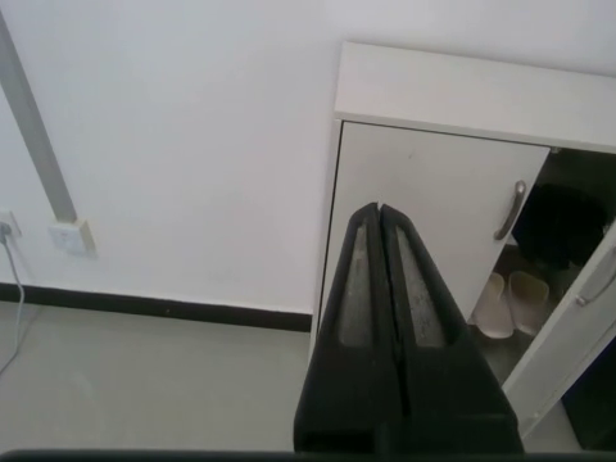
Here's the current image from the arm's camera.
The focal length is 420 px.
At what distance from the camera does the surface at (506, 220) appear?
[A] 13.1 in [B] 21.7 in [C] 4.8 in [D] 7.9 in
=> [A]
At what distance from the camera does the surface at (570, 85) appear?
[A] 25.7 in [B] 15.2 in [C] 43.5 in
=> [B]
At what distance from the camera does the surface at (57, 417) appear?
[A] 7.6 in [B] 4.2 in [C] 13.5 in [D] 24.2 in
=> [D]
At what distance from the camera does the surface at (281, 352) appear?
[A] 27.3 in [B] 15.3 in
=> [A]
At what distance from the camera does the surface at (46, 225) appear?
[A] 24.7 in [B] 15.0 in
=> [A]
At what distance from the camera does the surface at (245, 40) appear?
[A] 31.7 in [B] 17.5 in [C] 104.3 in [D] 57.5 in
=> [B]
